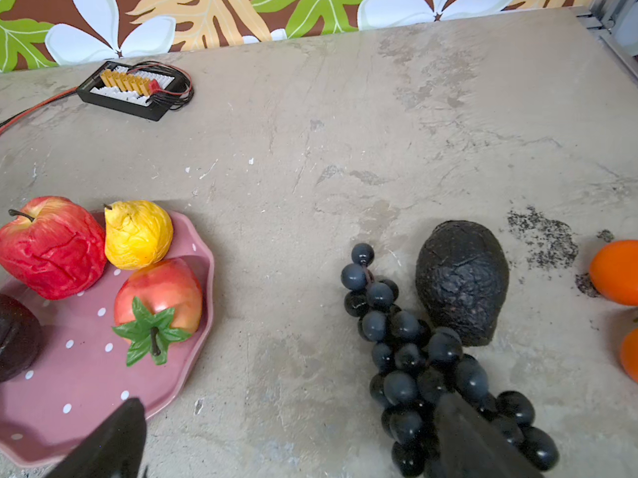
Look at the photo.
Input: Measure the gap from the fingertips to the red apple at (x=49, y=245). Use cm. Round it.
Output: Estimated at 23 centimetres.
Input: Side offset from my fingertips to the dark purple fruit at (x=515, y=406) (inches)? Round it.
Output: Probably 5 inches right.
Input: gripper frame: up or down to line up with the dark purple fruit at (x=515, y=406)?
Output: The gripper should go down.
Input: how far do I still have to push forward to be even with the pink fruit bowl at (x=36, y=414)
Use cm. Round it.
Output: Still 10 centimetres.
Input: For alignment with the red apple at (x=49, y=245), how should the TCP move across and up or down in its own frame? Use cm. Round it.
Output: The in-plane displacement from the gripper axis to the red apple at (x=49, y=245) amounts to 18 centimetres left and 3 centimetres down.
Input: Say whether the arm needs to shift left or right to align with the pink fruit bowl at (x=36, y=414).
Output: The answer is left.
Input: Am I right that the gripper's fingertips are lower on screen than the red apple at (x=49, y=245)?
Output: Yes.
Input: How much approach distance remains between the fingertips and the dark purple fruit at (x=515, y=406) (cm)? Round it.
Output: Roughly 6 centimetres.
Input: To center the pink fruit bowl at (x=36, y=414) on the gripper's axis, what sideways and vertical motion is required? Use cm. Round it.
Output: The gripper should go 18 centimetres left and 13 centimetres down.
